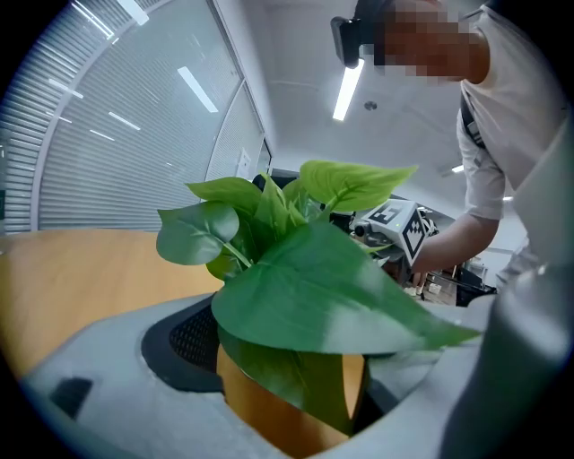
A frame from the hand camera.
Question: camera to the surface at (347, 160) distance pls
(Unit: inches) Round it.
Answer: ~120 inches

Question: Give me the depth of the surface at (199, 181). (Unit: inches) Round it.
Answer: ~40 inches

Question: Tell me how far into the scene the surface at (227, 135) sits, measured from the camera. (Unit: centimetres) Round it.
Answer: ~121 centimetres

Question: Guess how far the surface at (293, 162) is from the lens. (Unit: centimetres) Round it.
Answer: ~318 centimetres

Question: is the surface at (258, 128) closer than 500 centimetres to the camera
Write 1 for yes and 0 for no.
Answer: 1

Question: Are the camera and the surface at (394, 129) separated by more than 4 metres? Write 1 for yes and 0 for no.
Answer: 0

